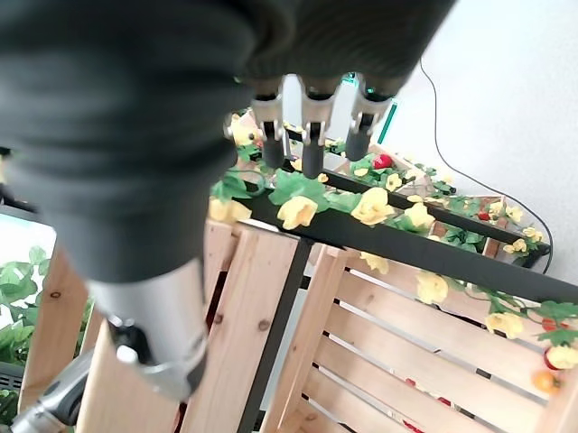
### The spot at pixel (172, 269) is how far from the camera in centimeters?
6.6cm.

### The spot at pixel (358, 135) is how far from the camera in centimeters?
16.8cm.

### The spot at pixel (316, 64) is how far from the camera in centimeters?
7.6cm.

